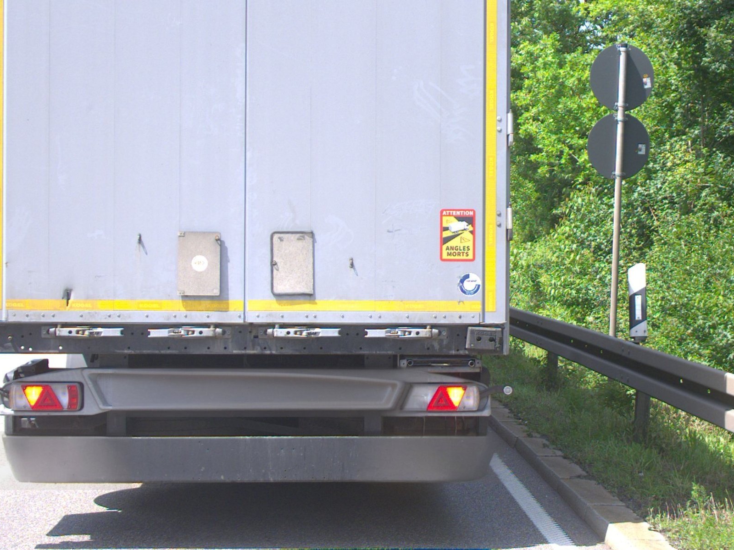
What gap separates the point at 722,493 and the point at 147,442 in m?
3.28

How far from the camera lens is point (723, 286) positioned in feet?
49.7

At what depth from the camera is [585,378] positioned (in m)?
15.0

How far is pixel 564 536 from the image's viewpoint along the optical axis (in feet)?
26.7

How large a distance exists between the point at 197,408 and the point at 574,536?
2027 millimetres

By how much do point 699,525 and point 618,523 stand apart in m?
0.50

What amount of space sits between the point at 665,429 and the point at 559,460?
36.0 inches

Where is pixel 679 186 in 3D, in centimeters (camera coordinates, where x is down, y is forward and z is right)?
(-116, 2071, 411)

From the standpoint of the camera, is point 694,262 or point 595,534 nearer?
point 595,534

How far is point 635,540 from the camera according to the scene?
770 cm

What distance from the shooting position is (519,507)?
30.3ft

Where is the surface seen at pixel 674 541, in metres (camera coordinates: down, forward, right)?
(1.29, 7.66, 1.50)

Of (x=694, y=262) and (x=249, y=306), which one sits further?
(x=694, y=262)

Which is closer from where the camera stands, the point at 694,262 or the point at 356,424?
the point at 356,424

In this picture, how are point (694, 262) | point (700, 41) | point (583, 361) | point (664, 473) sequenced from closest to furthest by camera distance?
point (664, 473) → point (583, 361) → point (700, 41) → point (694, 262)

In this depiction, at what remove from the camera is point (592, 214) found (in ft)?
79.9

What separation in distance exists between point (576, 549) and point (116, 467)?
2.33 metres

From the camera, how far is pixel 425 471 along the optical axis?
25.0 feet

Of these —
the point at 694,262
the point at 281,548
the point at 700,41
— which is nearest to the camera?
the point at 281,548

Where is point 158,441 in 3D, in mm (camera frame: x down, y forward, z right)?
(884, 8380, -1112)

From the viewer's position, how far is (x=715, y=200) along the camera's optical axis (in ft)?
64.1

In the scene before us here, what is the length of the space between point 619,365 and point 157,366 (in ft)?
13.3

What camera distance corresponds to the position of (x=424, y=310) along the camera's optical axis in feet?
24.6
